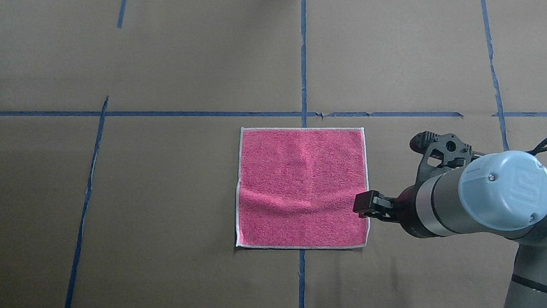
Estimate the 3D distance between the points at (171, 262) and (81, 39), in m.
0.535
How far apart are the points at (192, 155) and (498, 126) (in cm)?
60.8
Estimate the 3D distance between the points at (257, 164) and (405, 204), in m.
0.355
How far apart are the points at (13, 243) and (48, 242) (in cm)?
6.1
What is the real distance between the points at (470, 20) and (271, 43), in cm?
44.0
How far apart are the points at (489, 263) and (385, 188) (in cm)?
22.6
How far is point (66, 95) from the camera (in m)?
0.905
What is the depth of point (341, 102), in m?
0.906
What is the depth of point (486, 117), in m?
0.897
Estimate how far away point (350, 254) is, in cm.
79.9
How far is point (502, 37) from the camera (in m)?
0.973
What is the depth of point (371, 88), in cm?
92.4
